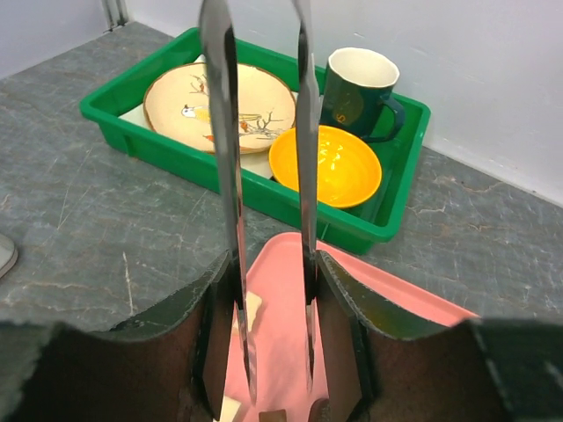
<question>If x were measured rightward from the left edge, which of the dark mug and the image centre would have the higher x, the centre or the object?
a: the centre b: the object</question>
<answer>b</answer>
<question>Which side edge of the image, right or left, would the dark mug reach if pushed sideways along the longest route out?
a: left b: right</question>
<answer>a</answer>
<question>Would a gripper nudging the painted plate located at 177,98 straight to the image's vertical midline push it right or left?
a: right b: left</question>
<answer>a</answer>
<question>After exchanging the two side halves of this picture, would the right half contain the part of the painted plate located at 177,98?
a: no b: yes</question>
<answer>b</answer>
